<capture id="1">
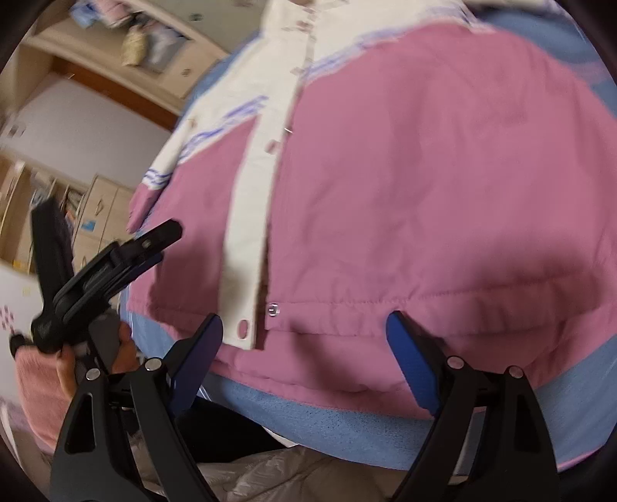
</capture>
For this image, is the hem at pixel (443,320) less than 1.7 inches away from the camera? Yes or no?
no

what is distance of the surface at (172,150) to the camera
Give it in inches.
about 16.6 inches

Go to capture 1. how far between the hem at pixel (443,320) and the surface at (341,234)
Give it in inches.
about 2.8 inches

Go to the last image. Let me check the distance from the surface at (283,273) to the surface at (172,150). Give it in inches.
about 17.8 inches

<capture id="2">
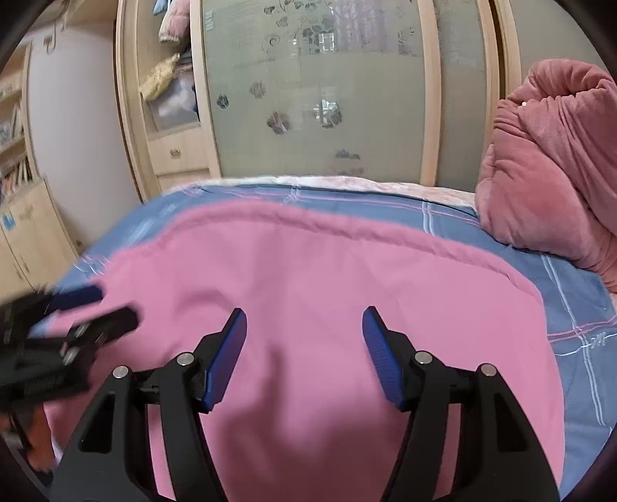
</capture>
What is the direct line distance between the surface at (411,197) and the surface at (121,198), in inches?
about 76.4 inches

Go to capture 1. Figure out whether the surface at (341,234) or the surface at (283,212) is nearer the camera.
the surface at (341,234)

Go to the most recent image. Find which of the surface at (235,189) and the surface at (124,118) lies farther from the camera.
the surface at (124,118)

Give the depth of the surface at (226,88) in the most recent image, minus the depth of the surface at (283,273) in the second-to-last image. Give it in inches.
17.8 inches

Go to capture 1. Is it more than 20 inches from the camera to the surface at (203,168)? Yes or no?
no

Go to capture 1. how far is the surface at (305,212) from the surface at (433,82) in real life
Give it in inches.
about 5.0 inches

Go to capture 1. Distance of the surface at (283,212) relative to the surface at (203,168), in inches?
about 7.7 inches

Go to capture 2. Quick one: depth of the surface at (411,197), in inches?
about 18.0 inches

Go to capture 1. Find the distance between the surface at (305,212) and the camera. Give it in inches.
about 5.8 inches

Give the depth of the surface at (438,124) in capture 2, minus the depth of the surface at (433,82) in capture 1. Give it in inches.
15.4 inches

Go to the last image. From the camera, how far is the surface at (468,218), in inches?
about 15.1 inches

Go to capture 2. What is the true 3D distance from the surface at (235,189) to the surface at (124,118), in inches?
about 34.2 inches

